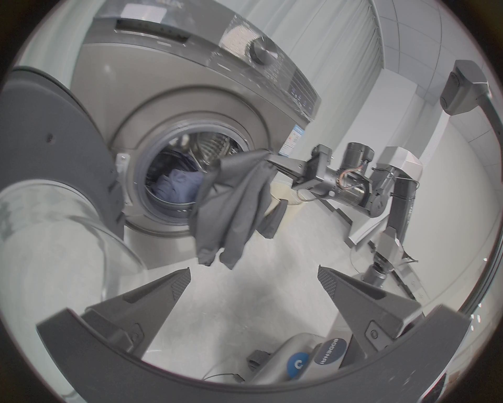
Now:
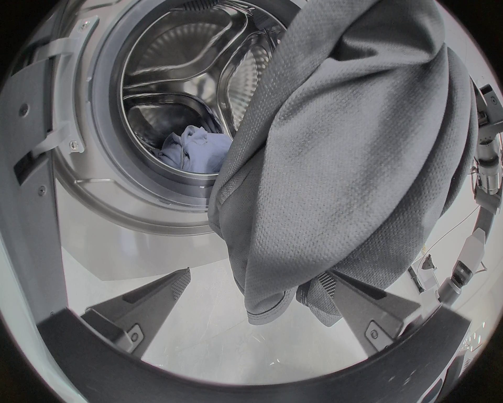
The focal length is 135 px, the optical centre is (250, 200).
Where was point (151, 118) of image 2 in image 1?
hidden
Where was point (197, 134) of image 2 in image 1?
[179, 175]
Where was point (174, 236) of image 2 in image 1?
[171, 238]
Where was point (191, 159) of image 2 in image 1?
[177, 193]
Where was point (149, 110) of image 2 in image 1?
hidden
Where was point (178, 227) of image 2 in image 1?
[173, 233]
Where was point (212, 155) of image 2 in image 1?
[190, 189]
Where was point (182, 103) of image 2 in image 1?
[167, 152]
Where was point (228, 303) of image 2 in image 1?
[207, 285]
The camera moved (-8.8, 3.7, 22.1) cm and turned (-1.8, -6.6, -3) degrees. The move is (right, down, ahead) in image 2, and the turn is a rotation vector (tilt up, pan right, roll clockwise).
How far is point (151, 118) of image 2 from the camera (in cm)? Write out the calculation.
Same point in image 1: hidden, so can't triangulate
Estimated depth ≈ 29.8 cm
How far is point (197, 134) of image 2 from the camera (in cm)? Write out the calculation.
Same point in image 1: (179, 175)
Lens distortion: too large to triangulate
Estimated depth ≈ 31.8 cm
